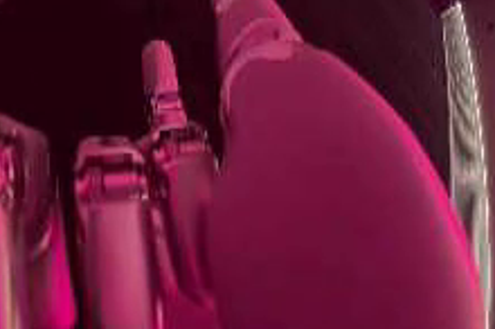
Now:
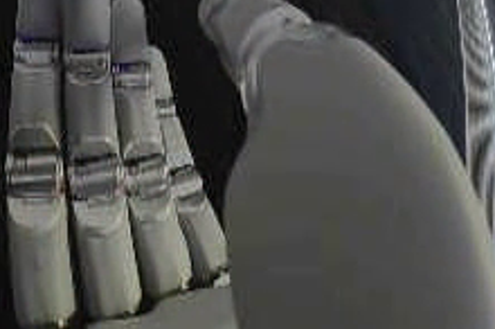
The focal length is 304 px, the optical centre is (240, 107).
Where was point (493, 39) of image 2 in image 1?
[481, 102]
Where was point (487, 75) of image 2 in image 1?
[473, 135]
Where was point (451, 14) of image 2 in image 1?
[440, 77]
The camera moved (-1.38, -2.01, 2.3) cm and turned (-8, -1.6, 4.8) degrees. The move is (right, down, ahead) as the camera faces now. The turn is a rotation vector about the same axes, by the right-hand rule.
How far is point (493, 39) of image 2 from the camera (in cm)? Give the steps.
Match in image 1: (481, 102)
Lens distortion: too large to triangulate
Depth by eye ≈ 141.8 cm
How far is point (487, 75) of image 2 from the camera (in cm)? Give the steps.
Match in image 1: (473, 135)
Lens distortion: too large to triangulate
Depth by eye ≈ 136.5 cm
